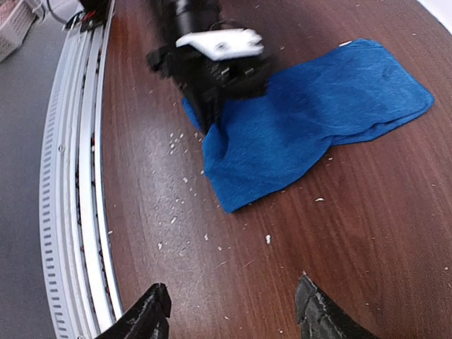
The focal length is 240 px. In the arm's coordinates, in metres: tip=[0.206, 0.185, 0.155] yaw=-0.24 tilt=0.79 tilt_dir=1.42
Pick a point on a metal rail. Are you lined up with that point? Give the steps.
Metal rail: pixel (79, 271)
Where the gripper would land if it went straight down: (246, 274)
Error right in the picture ≈ -0.209 m
Error up in the picture ≈ -0.014 m
Picture right, in the arm's axes = (cos(yaw), sin(yaw)) = (cos(-0.24), sin(-0.24)) = (0.971, -0.238)
Picture up, in the arm's axes = (-sin(yaw), cos(yaw)) = (0.238, 0.971)
Move = error right · picture right + error up · picture up = -0.209 · (0.971, -0.238) + (-0.014) · (0.238, 0.971) = (-0.206, 0.036) m
New position = tip + move = (0.206, 0.185) + (-0.206, 0.036) = (0.000, 0.221) m
Distance to move = √((-0.206)² + 0.036²) = 0.209 m
Lined up (within 0.02 m)? 0.209 ≥ 0.02, so no
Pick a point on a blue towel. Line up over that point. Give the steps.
Blue towel: pixel (354, 94)
Where the gripper would land if it went straight down: (246, 274)
Error right in the picture ≈ 0.148 m
Error up in the picture ≈ 0.201 m
Picture right, in the arm's axes = (cos(yaw), sin(yaw)) = (cos(-0.24), sin(-0.24)) = (0.971, -0.238)
Picture up, in the arm's axes = (-sin(yaw), cos(yaw)) = (0.238, 0.971)
Move = error right · picture right + error up · picture up = 0.148 · (0.971, -0.238) + 0.201 · (0.238, 0.971) = (0.192, 0.160) m
New position = tip + move = (0.206, 0.185) + (0.192, 0.160) = (0.398, 0.345) m
Distance to move = √(0.192² + 0.160²) = 0.250 m
Lined up before moving (within 0.02 m)? 0.250 ≥ 0.02, so no
